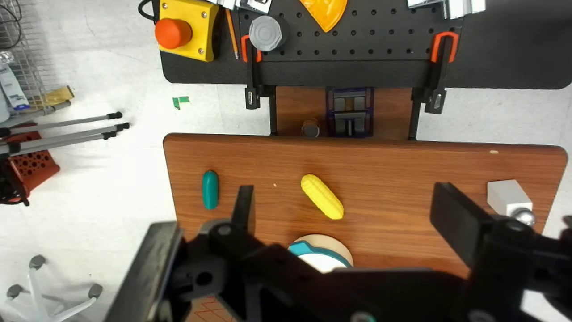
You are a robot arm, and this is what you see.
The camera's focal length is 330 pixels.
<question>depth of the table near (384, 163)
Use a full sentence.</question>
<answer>The table near (384, 163) lies at roughly 49.8 cm from the camera.</answer>
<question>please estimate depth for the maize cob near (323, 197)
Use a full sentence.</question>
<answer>The distance between the lens and the maize cob near (323, 197) is 50.0 cm.</answer>
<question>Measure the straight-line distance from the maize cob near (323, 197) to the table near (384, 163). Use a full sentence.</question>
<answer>Measured point to point, the maize cob near (323, 197) and the table near (384, 163) are 10.6 cm apart.</answer>
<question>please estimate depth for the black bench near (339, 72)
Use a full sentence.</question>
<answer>The depth at the black bench near (339, 72) is 50.0 cm.</answer>
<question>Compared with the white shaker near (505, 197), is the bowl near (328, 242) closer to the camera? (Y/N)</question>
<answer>N</answer>
